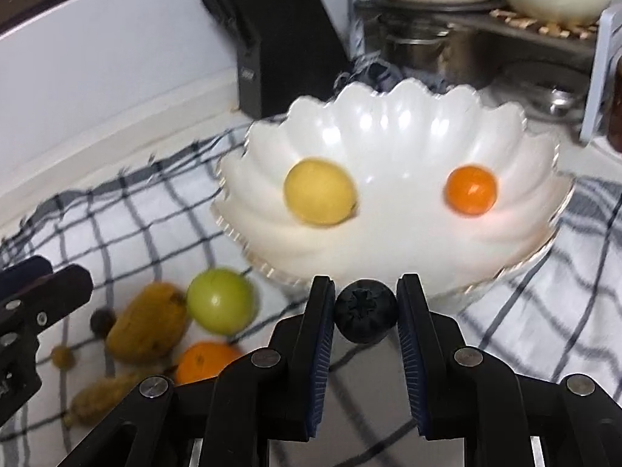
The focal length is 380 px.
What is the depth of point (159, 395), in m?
0.057
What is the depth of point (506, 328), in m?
0.236
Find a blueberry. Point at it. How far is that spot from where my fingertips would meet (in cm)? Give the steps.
Where the fingertips would meet: at (367, 290), depth ≈ 12.9 cm
Blueberry: at (365, 312), depth ≈ 11.2 cm
Ahead = object depth - fingertip depth = 11.2 - 12.9 = -1.7 cm
Right of the fingertips ≈ -0.1 cm
Down from the fingertips ≈ 0.3 cm
Straight-line distance = sqrt(ahead^2 + right^2 + down^2) = sqrt((-1.7)^2 + (-0.1)^2 + 0.3^2) = 1.7 cm
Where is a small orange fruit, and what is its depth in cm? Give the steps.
Position in the image: (472, 191)
Edges: (443, 191), (498, 191)
Span in pixels = 498 - 443 = 55 px
Real span ≈ 4.7 cm
Depth = focal length * real span / span in pixels = 380 * 4.7 / 55 = 32.5 cm
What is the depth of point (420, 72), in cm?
51.6
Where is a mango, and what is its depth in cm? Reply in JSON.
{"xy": [147, 332], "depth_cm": 21.4}
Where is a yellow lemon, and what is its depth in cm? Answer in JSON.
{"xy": [321, 193], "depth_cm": 29.4}
